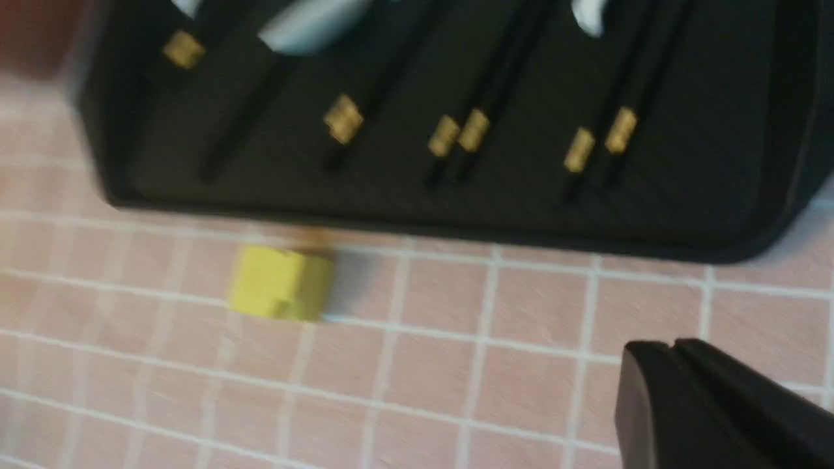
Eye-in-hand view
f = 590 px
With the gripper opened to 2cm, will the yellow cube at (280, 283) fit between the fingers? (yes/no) No.
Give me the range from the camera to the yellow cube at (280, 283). 30.5cm.
